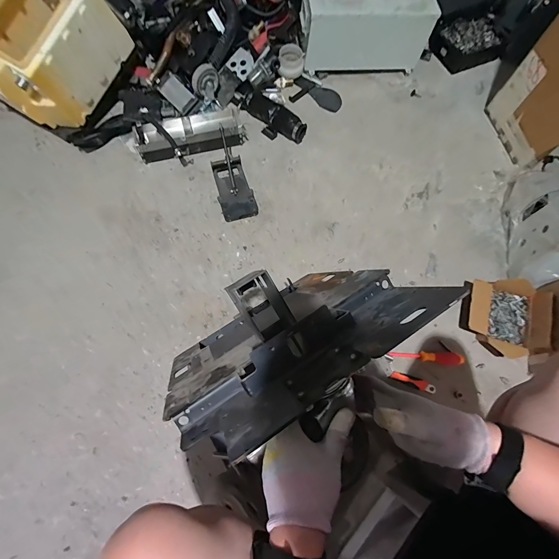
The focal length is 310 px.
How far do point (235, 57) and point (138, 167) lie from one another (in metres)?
0.536

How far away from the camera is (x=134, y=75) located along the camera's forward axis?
110.6 centimetres

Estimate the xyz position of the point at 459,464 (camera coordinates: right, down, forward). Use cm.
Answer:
(19.8, 20.5, 34.2)

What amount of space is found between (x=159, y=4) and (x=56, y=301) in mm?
1063

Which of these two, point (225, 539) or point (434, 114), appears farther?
point (434, 114)

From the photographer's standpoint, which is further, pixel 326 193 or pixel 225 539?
pixel 326 193

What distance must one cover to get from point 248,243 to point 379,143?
23.46 inches

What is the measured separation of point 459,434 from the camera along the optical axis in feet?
1.059

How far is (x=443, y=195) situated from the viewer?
106.6 centimetres

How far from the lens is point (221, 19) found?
115.0 centimetres

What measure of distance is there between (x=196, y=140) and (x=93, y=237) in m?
0.453

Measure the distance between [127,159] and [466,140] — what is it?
3.844 ft

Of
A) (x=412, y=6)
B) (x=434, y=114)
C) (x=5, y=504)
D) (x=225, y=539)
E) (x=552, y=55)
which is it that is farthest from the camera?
(x=434, y=114)

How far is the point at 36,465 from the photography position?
70.6 centimetres

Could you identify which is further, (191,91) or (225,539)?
(191,91)

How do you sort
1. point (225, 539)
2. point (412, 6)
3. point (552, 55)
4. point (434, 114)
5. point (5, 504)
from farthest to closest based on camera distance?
point (434, 114)
point (412, 6)
point (552, 55)
point (5, 504)
point (225, 539)

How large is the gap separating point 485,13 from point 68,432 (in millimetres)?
1925

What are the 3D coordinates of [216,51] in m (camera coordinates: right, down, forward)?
(-0.223, -0.802, 1.127)

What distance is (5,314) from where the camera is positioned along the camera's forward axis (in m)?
0.901

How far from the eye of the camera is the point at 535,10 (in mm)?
1096

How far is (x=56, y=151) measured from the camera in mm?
1050

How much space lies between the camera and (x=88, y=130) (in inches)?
41.33

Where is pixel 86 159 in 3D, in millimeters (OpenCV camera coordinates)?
(-650, -402, 1043)
